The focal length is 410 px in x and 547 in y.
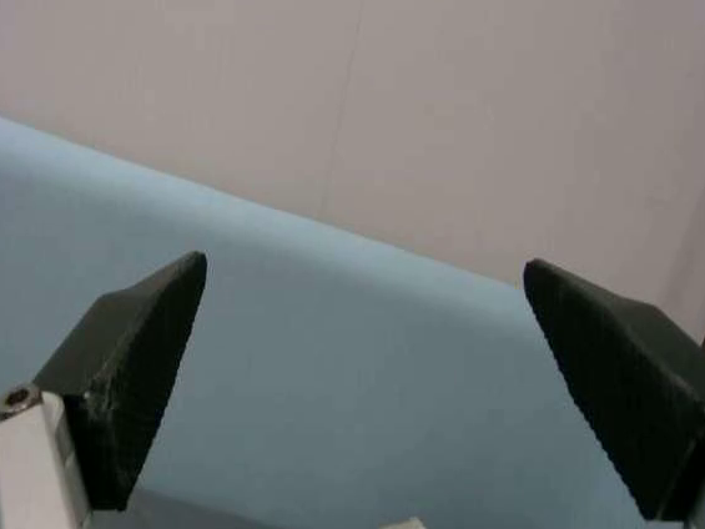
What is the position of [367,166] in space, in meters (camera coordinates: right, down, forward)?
(0.026, -0.135, 0.754)

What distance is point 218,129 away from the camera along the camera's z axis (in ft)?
2.311

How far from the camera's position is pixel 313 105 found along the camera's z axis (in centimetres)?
73.4

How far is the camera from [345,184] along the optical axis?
0.755 m

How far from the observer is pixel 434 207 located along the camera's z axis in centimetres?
78.5

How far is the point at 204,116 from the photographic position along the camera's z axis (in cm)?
69.8

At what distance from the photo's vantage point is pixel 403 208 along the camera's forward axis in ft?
2.541

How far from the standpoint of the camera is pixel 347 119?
0.744m

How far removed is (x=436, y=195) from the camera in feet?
2.587

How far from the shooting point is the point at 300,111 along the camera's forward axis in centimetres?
73.5
